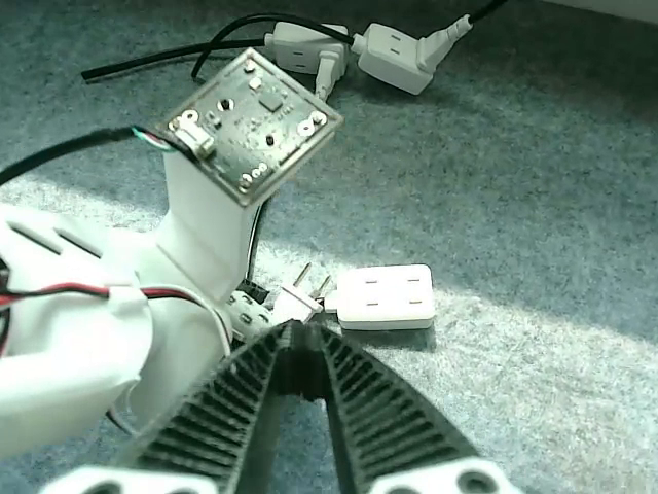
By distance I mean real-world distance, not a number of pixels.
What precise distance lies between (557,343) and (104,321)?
0.219m

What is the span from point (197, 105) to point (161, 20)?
10.58 inches

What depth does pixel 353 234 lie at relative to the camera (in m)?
0.273

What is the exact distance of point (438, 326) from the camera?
0.818 ft

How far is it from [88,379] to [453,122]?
26.9cm

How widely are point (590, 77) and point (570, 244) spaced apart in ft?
0.468

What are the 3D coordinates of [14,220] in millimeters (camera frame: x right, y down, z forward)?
(-91, -8, 129)

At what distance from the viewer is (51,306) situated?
119mm

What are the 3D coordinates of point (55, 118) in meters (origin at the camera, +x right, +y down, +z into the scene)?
(-0.186, -0.084, 0.303)

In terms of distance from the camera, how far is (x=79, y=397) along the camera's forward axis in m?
0.112

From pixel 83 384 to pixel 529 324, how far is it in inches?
8.49

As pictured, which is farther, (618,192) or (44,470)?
(618,192)

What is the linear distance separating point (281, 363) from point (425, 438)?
0.039 meters

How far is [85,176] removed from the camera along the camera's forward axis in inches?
11.17

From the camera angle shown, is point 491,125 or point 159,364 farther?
point 491,125

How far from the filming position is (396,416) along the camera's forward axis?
0.291ft

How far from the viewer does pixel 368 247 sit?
0.884 feet

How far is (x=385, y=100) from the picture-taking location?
12.61 inches

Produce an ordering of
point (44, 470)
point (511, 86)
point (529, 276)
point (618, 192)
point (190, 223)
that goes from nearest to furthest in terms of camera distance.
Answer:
1. point (190, 223)
2. point (44, 470)
3. point (529, 276)
4. point (618, 192)
5. point (511, 86)

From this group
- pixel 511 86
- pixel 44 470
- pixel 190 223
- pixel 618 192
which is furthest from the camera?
pixel 511 86

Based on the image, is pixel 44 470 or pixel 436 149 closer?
pixel 44 470

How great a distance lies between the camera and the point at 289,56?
31.4 centimetres

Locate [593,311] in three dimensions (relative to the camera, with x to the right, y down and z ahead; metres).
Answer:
(0.139, 0.035, 0.256)
